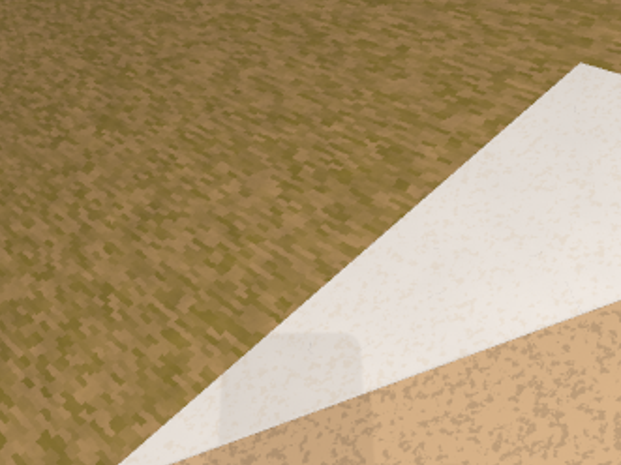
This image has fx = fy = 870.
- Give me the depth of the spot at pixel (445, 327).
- 372 mm.
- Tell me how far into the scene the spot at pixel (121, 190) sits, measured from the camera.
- 1774 mm.
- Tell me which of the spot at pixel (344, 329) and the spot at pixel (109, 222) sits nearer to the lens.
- The spot at pixel (344, 329).
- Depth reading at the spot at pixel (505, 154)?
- 443 mm.
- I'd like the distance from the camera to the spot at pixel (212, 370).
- 1321 mm.
